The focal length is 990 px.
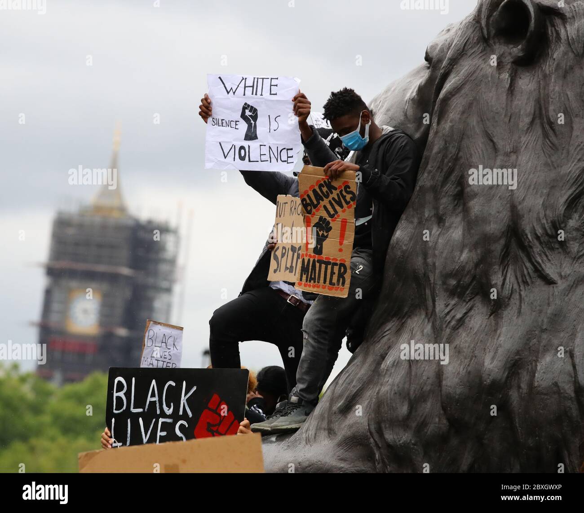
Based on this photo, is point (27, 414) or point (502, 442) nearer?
point (502, 442)

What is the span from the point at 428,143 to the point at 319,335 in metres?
1.60

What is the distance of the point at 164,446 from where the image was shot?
5492 millimetres

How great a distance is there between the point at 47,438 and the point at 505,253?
58.3m

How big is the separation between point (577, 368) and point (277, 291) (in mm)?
2646

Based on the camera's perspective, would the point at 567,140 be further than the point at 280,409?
No

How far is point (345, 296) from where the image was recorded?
23.1 feet

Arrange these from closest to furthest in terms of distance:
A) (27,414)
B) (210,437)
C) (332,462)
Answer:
(210,437)
(332,462)
(27,414)

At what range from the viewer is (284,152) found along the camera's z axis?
24.4ft

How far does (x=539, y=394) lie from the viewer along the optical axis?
20.5ft

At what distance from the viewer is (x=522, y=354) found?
6391mm

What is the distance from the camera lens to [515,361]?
6.41m

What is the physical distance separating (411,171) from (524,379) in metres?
1.72

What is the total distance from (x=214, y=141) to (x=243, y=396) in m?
2.03

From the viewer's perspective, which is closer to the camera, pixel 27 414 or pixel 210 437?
pixel 210 437

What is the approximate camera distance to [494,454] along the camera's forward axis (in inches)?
257

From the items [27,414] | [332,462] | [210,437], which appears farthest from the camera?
[27,414]

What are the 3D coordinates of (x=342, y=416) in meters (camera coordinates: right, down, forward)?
(0.37, 1.17, 7.21)

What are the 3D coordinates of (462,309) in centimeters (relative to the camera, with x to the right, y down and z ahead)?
(117, 36, 677)

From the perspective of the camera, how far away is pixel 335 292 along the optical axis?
23.1ft

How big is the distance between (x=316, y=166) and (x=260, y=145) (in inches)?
18.4

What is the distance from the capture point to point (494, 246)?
21.9ft

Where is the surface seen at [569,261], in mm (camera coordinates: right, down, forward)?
(1798, 32, 6422)
